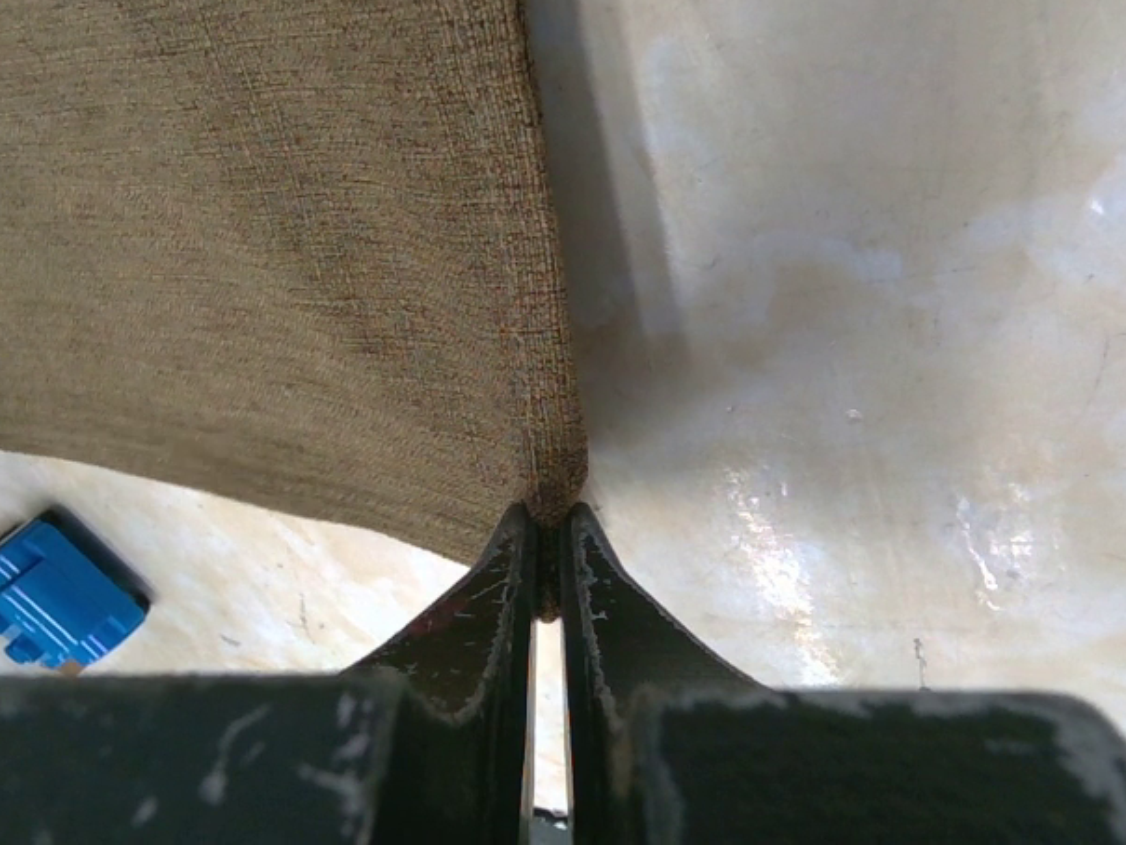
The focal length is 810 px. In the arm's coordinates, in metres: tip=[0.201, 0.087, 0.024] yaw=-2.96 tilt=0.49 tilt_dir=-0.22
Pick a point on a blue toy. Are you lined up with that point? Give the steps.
Blue toy: at (45, 598)
Where the gripper would land: (586, 467)
Offset right in the image ≈ -0.206 m
Offset up in the image ≈ -0.133 m
Image right, in the arm's axes = (cos(yaw), sin(yaw)) = (cos(-2.96), sin(-2.96)) = (-0.984, -0.181)
Image up, in the arm's axes = (-sin(yaw), cos(yaw)) = (0.181, -0.984)
Move = offset right × image right + offset up × image up = -0.206 × (-0.984, -0.181) + (-0.133) × (0.181, -0.984) = (0.179, 0.168) m
New position = tip + move = (0.201, 0.087) + (0.179, 0.168) = (0.380, 0.255) m
Length of the move = √(0.179² + 0.168²) = 0.245 m
Lined up (within 0.02 m)? 0.245 ≥ 0.02, so no
